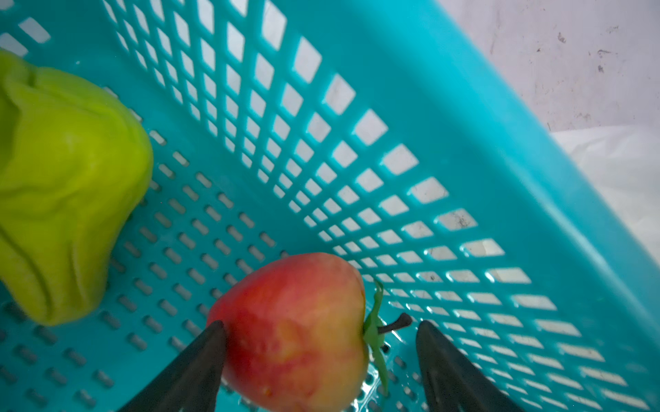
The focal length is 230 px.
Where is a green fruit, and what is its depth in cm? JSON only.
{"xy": [76, 156], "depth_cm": 7.3}
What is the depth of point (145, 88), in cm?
12.2
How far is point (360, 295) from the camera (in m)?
0.09
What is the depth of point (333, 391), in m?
0.08
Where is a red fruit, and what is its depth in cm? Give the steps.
Pixel: (289, 313)
Edge pixels: (227, 338), (362, 330)
Apparent size = √((362 - 227)² + (338 - 330)²) = 135 px
Real size ≈ 5.1 cm
Distance from the camera = focal length · real size / apparent size = 230 · 5.1 / 135 = 8.7 cm
